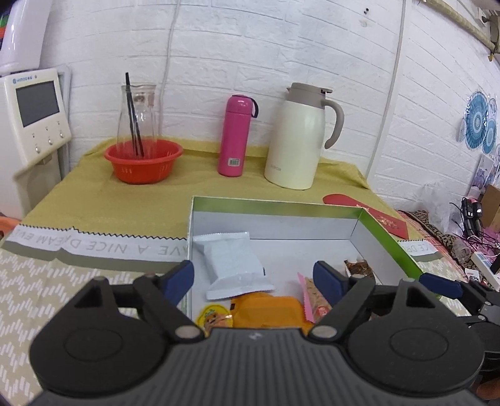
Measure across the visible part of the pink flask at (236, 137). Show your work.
Physical size ≈ 20.1 cm
Opposite edges: (230, 177), (244, 95)
Size in the image = √((244 - 230)² + (177 - 95)²) = 83 px
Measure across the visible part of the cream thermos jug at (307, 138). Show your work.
Physical size ≈ 14.7 cm
Opposite edges: (273, 127), (331, 146)
Size in the image = √((331 - 273)² + (146 - 127)²) = 61 px
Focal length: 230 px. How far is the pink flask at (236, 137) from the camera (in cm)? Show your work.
Depth = focal length × physical size / size in the image = 230 × 20.1 / 83 = 55.7 cm
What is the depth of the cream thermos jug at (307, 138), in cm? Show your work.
Depth = focal length × physical size / size in the image = 230 × 14.7 / 61 = 55.4 cm
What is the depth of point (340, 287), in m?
0.11
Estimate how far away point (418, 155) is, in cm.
74.4
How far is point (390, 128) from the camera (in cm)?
66.6
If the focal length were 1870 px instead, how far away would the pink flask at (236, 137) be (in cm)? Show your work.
Depth = focal length × physical size / size in the image = 1870 × 20.1 / 83 = 452.9 cm
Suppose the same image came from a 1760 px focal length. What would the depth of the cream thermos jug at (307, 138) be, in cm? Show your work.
Depth = focal length × physical size / size in the image = 1760 × 14.7 / 61 = 424.1 cm
